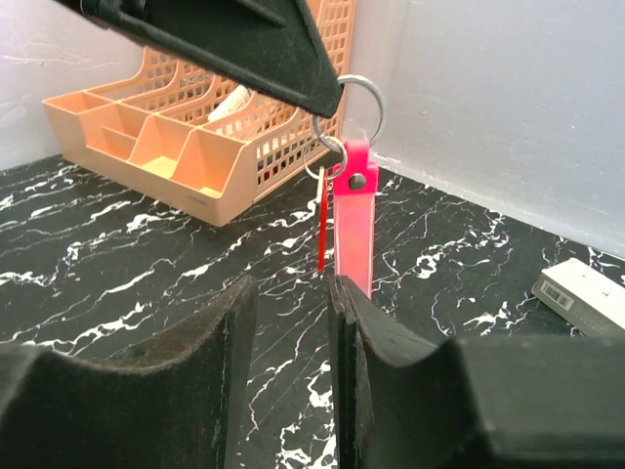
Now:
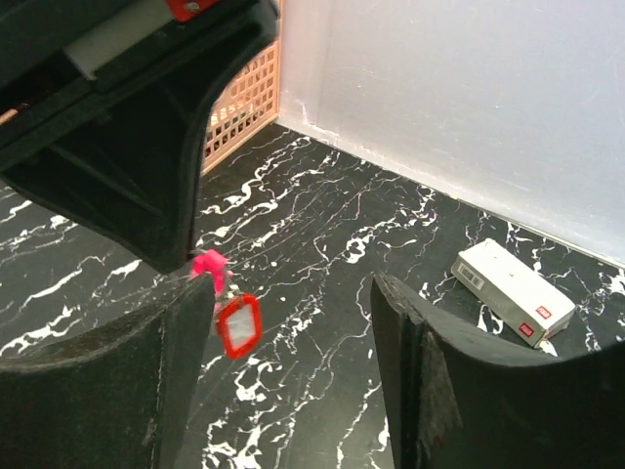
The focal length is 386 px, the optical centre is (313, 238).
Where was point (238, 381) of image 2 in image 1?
[311, 387]
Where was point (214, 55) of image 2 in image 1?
moved
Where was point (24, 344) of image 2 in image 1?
[98, 334]
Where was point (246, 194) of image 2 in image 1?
[312, 211]
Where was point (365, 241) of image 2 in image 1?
[436, 259]
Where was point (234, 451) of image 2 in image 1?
[309, 460]
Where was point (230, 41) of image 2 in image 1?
moved
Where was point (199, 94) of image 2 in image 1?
moved
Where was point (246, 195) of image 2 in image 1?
[312, 212]
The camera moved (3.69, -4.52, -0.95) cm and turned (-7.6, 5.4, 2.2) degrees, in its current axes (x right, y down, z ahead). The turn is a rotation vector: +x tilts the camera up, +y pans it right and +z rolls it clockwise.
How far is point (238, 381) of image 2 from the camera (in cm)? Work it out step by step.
Same point in image 1: (311, 387)
Lens distortion: small
Corrected for the turn = (311, 387) rotated by (7.6, -5.4, -2.2) degrees = (280, 332)
Disparity in y = 332 - 381 = -49 px
Pixels from centre = 332 - 238 = 94 px
Depth = (focal length · move down - pixels from centre · move ahead) / disparity = (386 · (-4.52) - 94 · (-0.95)) / (-49) = (-1744.72 - (-89.3)) / (-49) = -1655.42 / (-49) = 33.8 cm
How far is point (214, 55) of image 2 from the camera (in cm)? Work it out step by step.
Same point in image 1: it moved, so can't triangulate
Depth by eye ≈ 10.5 cm
